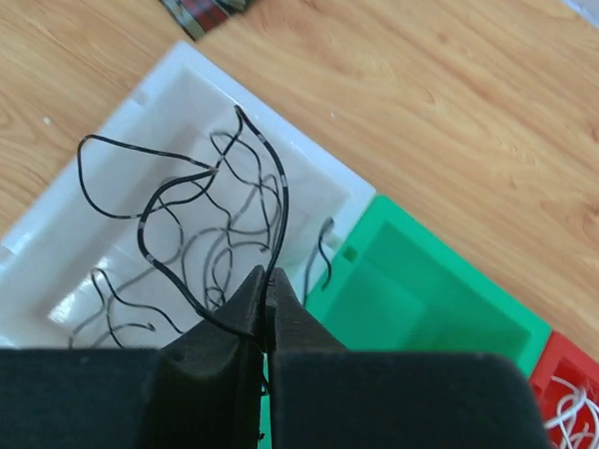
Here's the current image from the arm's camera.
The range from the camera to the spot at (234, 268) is 27 cm.
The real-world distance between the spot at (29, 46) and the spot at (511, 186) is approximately 34 cm.
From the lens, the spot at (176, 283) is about 25 cm away.
